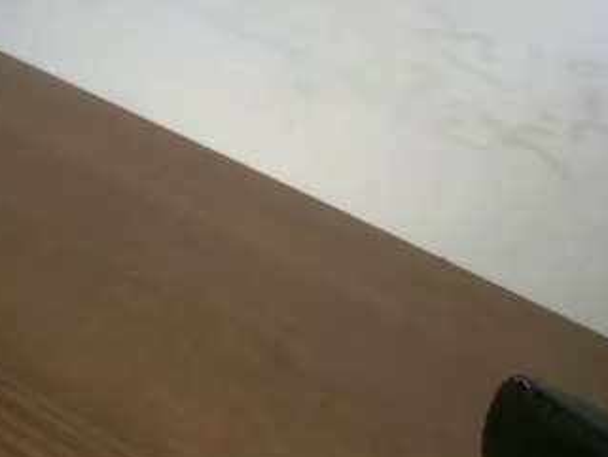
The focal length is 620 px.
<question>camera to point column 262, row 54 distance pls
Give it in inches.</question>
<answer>23.2</answer>
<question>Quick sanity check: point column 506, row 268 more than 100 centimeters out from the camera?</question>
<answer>No</answer>
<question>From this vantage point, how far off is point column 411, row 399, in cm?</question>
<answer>42.8</answer>
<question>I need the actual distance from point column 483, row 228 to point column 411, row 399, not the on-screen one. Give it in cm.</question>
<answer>24.8</answer>
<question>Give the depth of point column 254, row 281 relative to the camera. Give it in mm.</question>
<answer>466</answer>
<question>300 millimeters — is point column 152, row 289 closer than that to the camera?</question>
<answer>No</answer>
